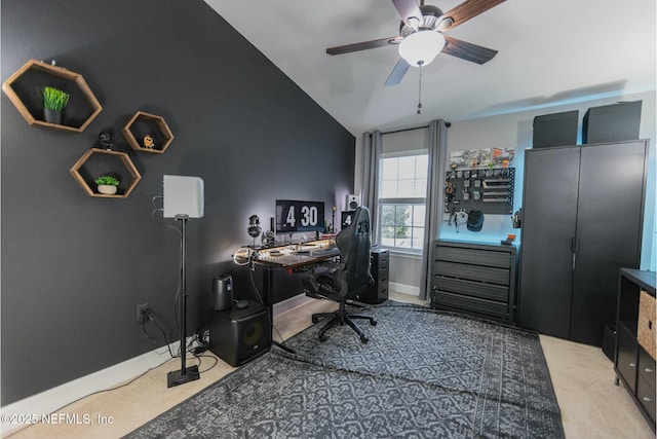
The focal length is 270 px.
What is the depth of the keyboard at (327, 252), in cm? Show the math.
Endpoints: (310, 255), (339, 249)
Actual size ≈ 29.3 cm
Size in pixels = sqrt((339 - 310)^2 + (255 - 249)^2) = 30 px
Distance from the camera = focal length * actual size / size in pixels = 270 * 29.3 / 30 = 263.7 cm
